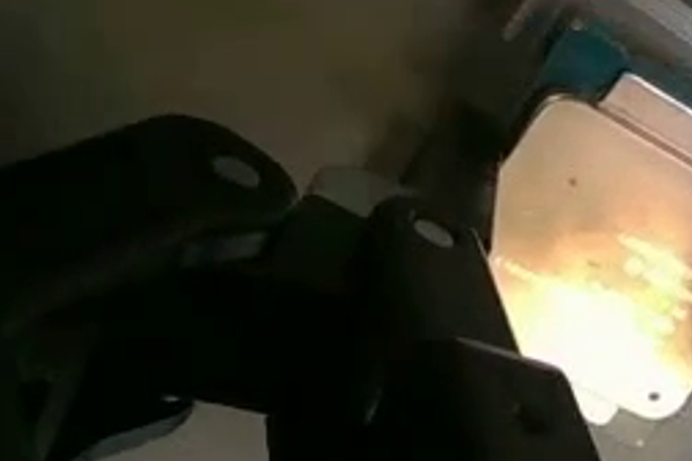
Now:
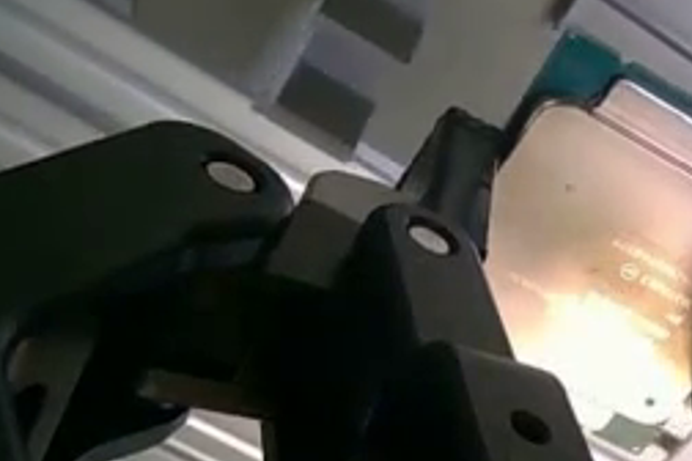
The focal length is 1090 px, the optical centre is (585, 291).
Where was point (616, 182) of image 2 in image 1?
moved
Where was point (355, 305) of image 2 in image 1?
on the gripper
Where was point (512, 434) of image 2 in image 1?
on the gripper
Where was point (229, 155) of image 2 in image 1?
on the gripper
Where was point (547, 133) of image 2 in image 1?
moved
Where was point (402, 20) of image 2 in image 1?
hidden
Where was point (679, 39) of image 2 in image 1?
hidden
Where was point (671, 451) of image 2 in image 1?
out of view
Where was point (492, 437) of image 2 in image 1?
on the gripper
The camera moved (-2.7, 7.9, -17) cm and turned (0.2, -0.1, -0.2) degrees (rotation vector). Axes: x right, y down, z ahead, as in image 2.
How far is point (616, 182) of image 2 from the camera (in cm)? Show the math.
In image 1: it moved, so can't triangulate
Estimated depth ≈ 13.9 cm
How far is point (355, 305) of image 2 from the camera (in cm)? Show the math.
In image 1: it moves with the camera, so can't triangulate
Estimated depth ≈ 10.3 cm
